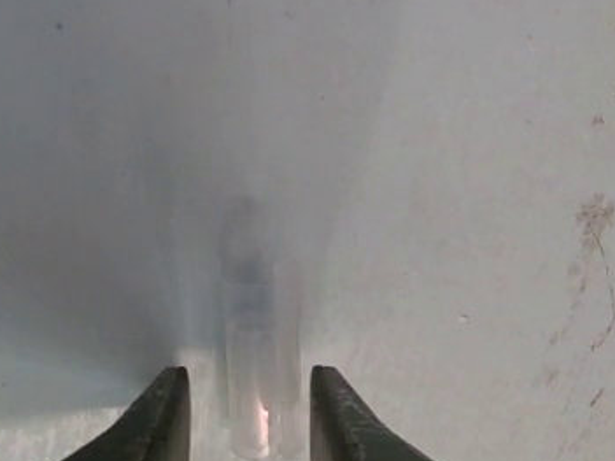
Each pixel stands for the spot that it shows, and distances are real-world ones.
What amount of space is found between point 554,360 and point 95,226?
120mm

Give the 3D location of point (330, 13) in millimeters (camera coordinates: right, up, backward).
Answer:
(4, 38, -138)

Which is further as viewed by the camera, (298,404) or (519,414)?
(519,414)

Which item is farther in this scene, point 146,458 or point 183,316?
point 183,316

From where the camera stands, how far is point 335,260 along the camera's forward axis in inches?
6.09

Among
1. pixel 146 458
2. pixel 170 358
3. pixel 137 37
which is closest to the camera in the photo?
pixel 146 458

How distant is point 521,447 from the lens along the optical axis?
19.7 centimetres

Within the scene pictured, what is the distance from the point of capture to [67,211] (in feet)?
0.424

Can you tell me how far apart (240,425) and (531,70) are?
0.095 metres

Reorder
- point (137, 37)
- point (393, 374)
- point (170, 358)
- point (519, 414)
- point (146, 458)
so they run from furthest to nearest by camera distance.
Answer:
point (519, 414)
point (393, 374)
point (170, 358)
point (137, 37)
point (146, 458)

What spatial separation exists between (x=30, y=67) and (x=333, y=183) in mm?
60

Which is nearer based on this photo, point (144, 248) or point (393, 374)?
point (144, 248)

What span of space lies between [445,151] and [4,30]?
87mm

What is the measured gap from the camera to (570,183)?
173mm

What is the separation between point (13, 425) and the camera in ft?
0.451

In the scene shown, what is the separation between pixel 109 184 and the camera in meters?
0.131

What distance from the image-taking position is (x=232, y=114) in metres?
0.136

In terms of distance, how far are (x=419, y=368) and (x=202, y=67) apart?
0.280 ft

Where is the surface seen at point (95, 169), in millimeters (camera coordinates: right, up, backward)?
(-37, 10, -129)

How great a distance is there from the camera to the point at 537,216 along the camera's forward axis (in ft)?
0.566

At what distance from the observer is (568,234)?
0.178 meters

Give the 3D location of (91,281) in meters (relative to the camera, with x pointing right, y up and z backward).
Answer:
(-0.039, -0.009, -0.135)

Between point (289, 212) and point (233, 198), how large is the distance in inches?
0.48
